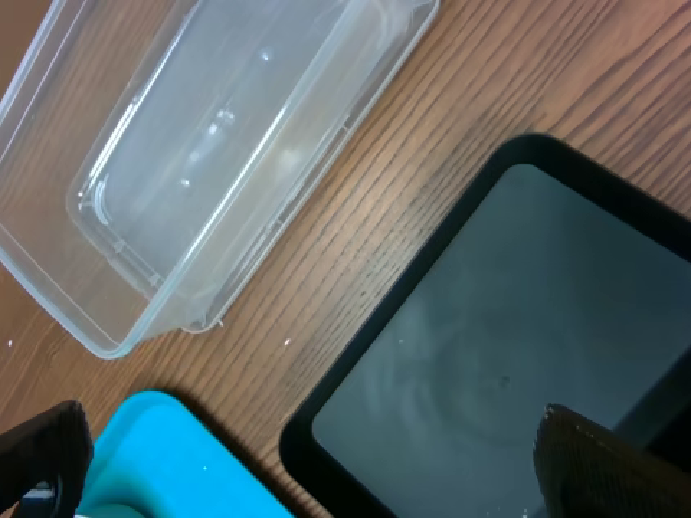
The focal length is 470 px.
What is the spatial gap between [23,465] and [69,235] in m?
0.40

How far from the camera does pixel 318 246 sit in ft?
1.15

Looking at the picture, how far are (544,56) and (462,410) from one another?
0.24 m

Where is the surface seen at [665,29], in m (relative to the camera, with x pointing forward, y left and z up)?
(0.291, -0.191, 0.137)

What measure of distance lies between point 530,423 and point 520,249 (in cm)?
11.2

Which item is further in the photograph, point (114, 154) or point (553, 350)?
point (114, 154)

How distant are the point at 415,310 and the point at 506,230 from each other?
0.08 m

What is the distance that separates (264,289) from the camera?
36.1 cm

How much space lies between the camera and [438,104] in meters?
0.33

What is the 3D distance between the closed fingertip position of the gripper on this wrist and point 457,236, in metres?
0.24

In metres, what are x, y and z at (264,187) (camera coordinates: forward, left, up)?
(0.308, 0.054, 0.047)

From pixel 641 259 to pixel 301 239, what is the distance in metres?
0.22

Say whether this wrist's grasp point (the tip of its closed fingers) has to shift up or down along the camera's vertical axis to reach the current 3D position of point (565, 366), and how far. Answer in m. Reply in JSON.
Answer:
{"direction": "down", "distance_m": 0.033}

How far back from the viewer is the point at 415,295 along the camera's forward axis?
0.33 meters

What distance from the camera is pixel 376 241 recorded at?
0.34 metres

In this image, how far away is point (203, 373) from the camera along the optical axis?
375 mm

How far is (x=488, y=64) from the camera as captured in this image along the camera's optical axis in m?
0.32

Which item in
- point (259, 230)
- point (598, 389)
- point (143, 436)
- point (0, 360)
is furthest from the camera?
point (0, 360)

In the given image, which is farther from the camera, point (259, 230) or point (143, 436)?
point (143, 436)

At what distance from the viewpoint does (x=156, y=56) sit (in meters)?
0.39

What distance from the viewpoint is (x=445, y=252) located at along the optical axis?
32.1 centimetres

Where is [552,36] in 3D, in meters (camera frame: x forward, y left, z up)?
(0.308, -0.132, 0.143)

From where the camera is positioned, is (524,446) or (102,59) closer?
(524,446)

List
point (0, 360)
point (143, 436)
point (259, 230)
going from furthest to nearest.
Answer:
point (0, 360) → point (143, 436) → point (259, 230)

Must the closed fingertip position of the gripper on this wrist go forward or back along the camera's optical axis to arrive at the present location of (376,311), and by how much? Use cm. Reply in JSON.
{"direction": "forward", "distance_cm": 23.9}

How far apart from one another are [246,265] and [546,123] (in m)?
0.23

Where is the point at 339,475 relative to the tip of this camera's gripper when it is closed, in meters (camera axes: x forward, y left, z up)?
(0.243, -0.003, -0.122)
